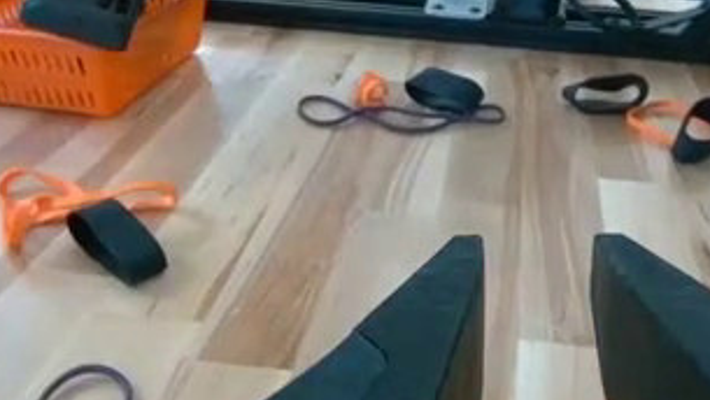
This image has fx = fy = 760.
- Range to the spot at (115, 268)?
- 35.6 centimeters.
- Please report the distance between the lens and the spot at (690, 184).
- 41.8 centimeters.
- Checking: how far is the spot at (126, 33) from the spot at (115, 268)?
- 15.0 centimeters.
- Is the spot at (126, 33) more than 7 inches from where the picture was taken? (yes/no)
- Yes.
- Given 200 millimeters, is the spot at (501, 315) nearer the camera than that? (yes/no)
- No.
